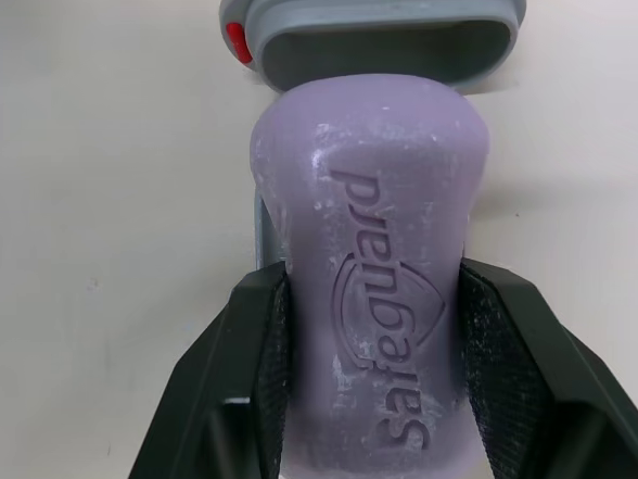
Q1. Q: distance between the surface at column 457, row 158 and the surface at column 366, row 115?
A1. roughly 0.019m

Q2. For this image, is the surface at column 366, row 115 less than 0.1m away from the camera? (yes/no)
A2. yes

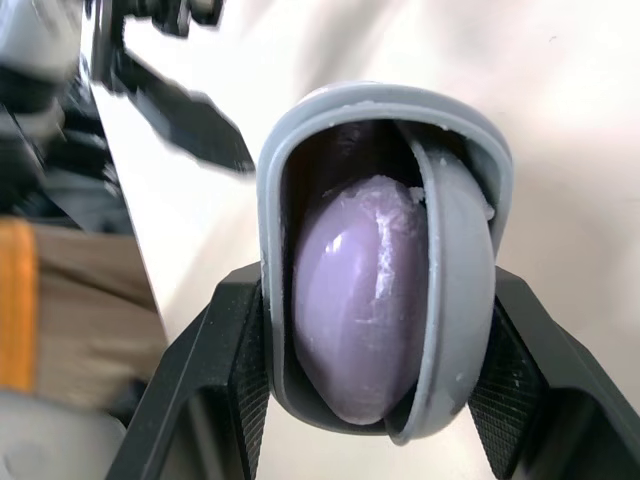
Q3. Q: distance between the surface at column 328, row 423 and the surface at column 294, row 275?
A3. roughly 0.031m

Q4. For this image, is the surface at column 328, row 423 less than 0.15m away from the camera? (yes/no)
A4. yes

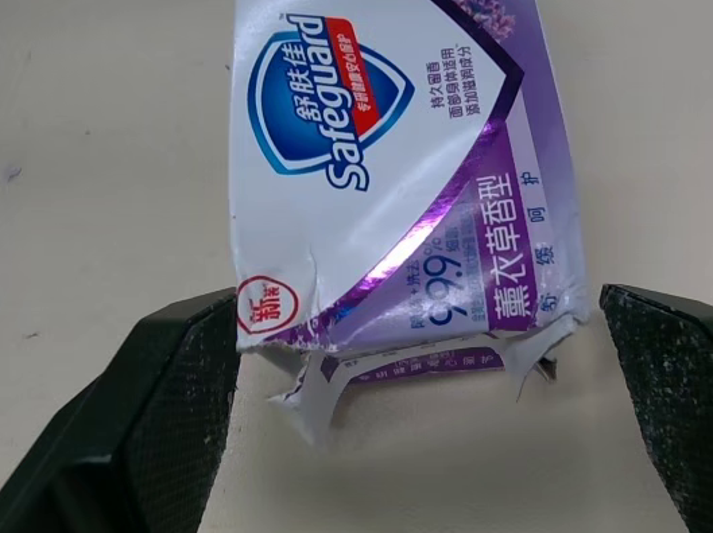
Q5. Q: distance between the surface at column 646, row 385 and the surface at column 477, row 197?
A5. roughly 0.043m

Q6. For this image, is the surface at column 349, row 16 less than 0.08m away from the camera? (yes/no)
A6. no

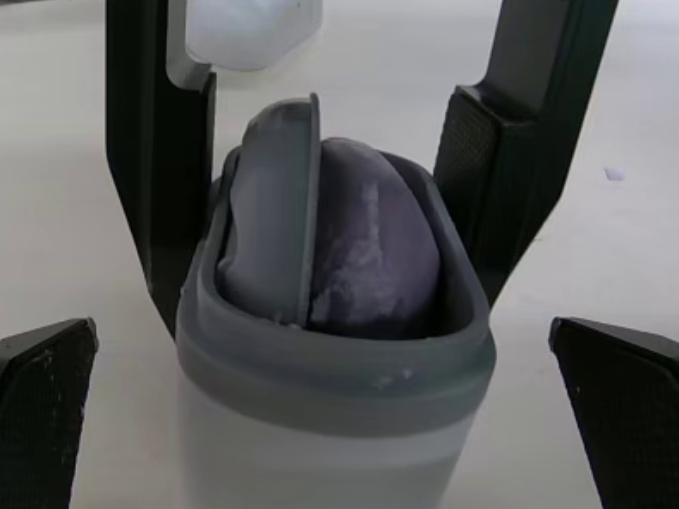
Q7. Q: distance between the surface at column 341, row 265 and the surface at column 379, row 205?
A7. roughly 0.010m

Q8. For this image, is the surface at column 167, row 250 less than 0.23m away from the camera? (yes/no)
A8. yes

